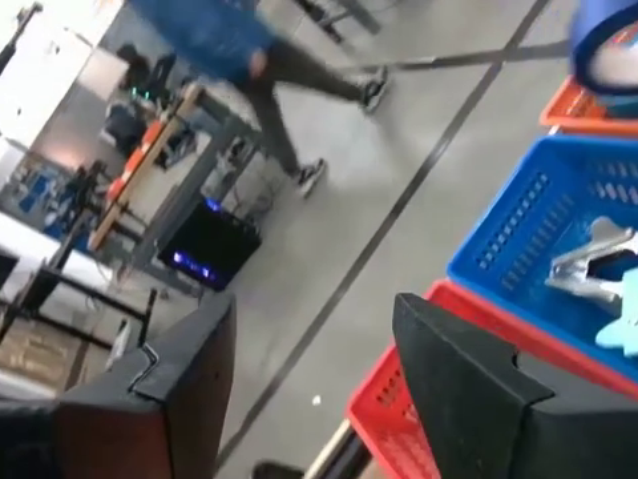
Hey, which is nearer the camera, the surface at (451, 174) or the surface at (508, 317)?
surface at (508, 317)
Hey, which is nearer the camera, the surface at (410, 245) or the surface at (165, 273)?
surface at (410, 245)
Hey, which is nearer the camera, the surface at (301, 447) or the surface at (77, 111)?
surface at (301, 447)
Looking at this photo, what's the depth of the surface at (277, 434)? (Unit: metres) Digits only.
1.71
